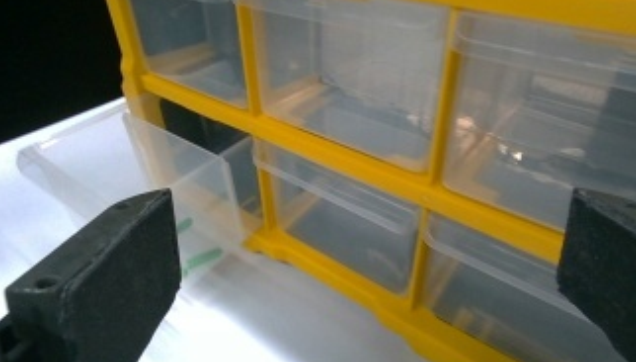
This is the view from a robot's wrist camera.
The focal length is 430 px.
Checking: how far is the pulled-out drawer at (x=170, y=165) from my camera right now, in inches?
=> Around 12.7 inches
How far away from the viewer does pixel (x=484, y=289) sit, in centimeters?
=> Around 22.6 centimeters
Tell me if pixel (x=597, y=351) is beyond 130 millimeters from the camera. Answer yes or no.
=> Yes
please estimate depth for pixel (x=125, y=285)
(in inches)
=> Around 2.9 inches
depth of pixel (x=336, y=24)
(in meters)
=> Around 0.192 meters
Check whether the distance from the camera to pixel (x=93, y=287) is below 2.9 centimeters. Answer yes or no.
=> No
